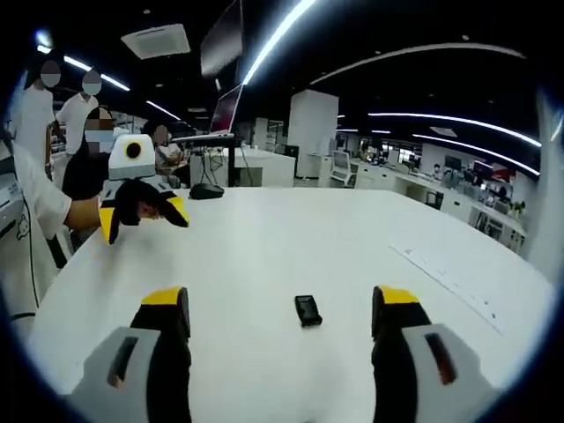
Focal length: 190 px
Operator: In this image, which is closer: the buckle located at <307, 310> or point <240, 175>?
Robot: The buckle located at <307, 310>.
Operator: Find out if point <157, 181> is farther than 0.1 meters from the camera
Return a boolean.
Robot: True
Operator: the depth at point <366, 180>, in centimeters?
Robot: Approx. 272.3 centimeters.
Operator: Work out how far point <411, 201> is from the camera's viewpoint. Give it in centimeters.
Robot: Approx. 73.8 centimeters.
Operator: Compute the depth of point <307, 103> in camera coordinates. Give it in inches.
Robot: Approx. 169.6 inches.
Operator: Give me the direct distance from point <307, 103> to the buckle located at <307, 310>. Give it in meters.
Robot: Approx. 5.125 meters.
